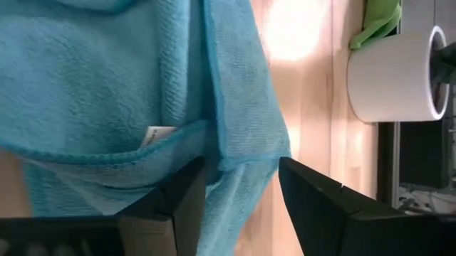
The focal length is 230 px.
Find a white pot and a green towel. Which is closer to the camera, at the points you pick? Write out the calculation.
White pot: at (390, 95), depth ≈ 23.7 cm
Green towel: at (387, 13), depth ≈ 26.6 cm
Comparison: 23.7 < 26.6
Closer: white pot
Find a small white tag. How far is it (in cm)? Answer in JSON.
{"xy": [157, 132], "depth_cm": 10.4}
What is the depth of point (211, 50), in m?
0.112
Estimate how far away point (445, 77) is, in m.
0.222
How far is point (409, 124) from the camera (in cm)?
203.1
